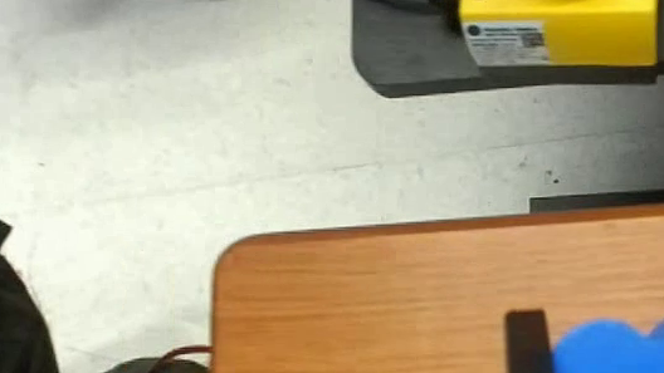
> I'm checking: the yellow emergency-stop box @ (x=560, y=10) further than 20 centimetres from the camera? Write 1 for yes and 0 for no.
1
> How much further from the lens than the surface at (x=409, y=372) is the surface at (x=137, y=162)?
94.3 centimetres, approximately.
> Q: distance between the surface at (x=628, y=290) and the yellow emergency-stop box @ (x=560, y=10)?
Close to 10.4 centimetres.
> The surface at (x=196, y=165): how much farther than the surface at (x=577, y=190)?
Close to 17.1 centimetres.
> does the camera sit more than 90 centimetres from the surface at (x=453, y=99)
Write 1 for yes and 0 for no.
1
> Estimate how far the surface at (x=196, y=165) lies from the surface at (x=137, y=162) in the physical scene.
8.3 centimetres or so.
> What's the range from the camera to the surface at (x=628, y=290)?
Maybe 30.9 centimetres.
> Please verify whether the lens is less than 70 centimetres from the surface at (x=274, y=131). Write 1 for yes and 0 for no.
0
